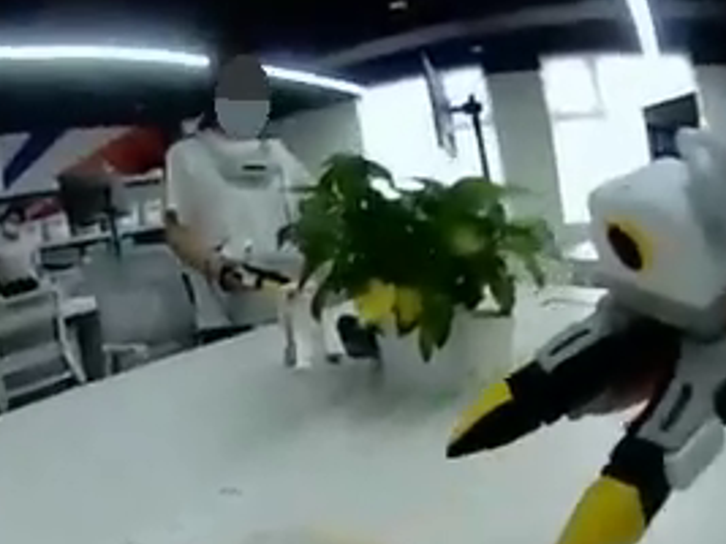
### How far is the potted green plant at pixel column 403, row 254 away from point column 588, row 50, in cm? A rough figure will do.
About 558 cm.

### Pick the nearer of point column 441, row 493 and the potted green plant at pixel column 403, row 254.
Point column 441, row 493.

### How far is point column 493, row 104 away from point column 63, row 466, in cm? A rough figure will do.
About 591 cm.

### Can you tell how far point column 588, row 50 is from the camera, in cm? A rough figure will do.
About 521 cm.

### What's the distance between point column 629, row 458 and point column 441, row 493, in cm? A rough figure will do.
About 32 cm.

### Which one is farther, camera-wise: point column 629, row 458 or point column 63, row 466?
Point column 63, row 466.

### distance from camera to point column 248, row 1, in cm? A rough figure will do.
About 424 cm.

